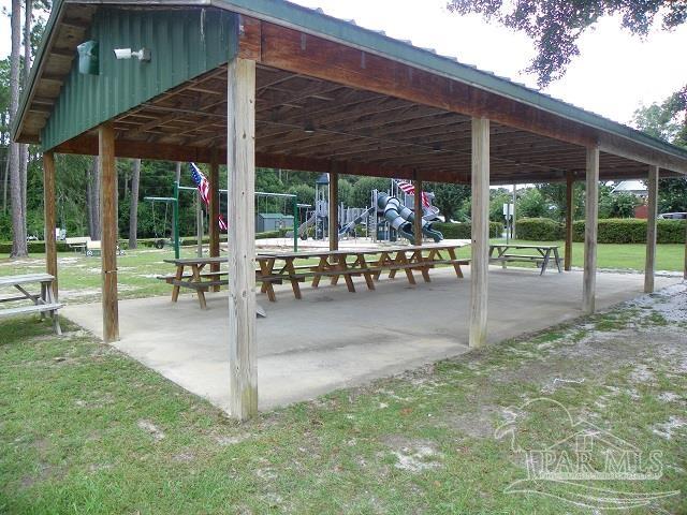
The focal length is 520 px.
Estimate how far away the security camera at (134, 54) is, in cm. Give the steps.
Endpoints: (114, 53), (150, 55)
Physical span ≈ 31.9 cm
Span in pixels = √((150 − 114)² + (55 − 53)²) = 36 px
Distance from the camera = focal length × physical span / span in pixels = 520 × 31.9 / 36 = 460.8 cm
